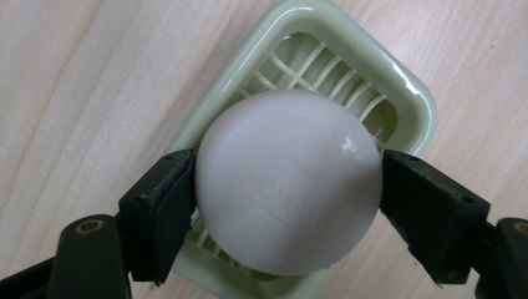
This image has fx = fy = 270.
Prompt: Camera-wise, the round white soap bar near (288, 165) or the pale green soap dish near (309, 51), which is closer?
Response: round white soap bar

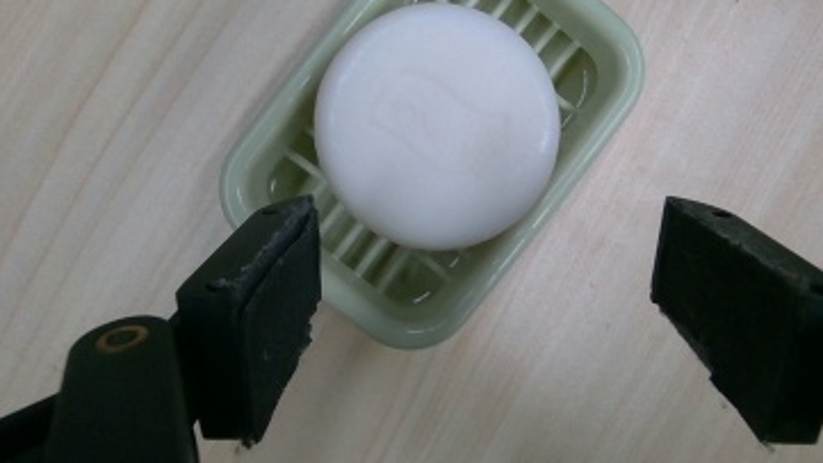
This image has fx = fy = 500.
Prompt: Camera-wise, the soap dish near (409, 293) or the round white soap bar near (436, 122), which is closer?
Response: round white soap bar

